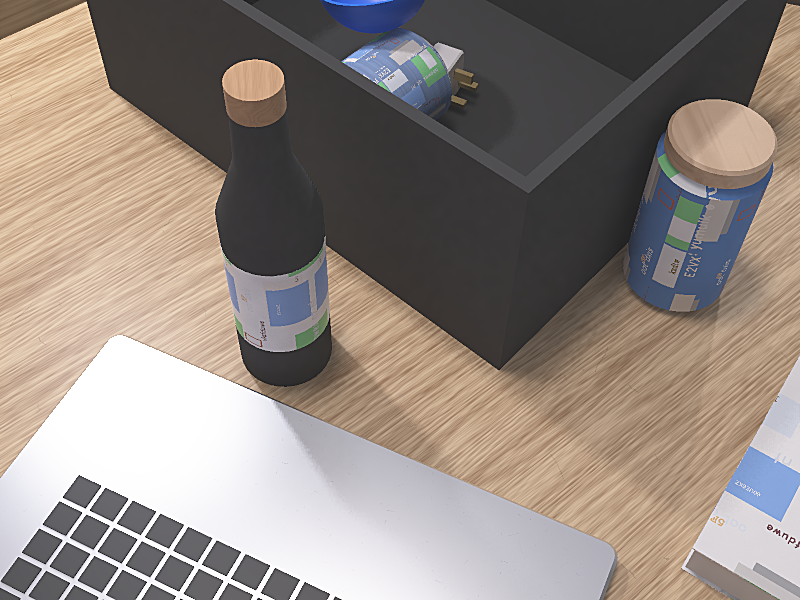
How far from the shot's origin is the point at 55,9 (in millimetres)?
1035

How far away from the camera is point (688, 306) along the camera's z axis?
70.6 cm

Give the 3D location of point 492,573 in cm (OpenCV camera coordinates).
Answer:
(5.2, 15.4, 59.1)

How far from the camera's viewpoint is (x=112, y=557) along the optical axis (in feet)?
1.942

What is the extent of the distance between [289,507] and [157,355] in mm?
140

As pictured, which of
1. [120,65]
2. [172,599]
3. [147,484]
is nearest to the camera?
[172,599]

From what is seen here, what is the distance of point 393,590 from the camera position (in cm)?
58.4

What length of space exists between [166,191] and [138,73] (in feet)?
0.308

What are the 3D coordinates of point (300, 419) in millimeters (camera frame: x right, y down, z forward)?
(-61, 74, 649)

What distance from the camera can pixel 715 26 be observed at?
2.087 ft

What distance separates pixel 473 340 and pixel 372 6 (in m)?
0.248

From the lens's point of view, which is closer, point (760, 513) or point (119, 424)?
point (760, 513)

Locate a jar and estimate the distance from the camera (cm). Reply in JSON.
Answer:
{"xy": [699, 203], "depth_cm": 62.8}

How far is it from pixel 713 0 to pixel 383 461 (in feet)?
1.344

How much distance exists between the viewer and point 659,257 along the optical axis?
2.228 feet

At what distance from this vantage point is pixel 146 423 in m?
0.645

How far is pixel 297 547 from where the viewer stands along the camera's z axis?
59.8cm

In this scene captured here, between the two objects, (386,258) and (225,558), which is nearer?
(225,558)
